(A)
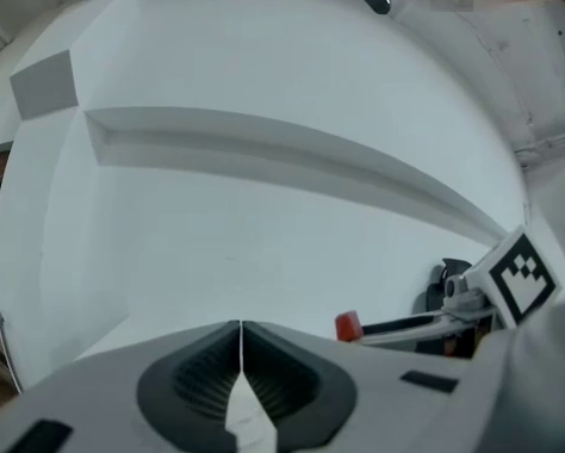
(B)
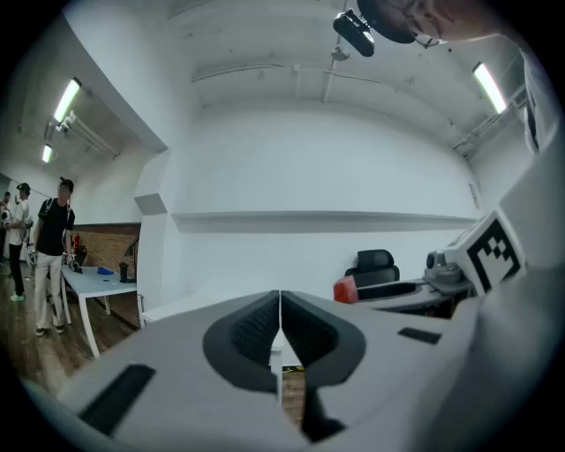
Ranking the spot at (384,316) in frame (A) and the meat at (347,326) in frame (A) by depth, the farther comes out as the spot at (384,316) in frame (A).
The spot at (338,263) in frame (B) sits 110.0 centimeters from the camera.
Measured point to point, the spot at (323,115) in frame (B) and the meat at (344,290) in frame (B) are 187.5 centimeters apart.
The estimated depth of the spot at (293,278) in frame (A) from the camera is 65.5 centimeters.
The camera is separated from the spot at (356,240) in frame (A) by 75.0 centimeters.
